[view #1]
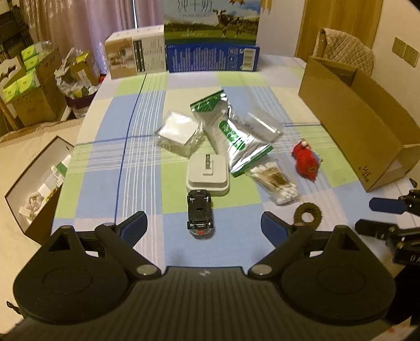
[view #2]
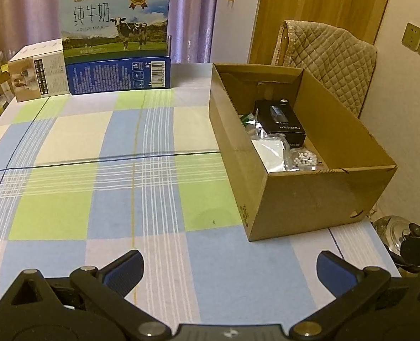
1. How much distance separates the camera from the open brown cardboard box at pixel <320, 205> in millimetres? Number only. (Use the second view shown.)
331
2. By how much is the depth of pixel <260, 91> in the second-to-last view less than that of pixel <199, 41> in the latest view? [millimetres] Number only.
1027
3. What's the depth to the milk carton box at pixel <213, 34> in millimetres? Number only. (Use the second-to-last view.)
464
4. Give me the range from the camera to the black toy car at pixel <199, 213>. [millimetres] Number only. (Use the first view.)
250
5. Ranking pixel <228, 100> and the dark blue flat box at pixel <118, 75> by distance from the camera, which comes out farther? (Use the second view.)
dark blue flat box at pixel <118, 75>
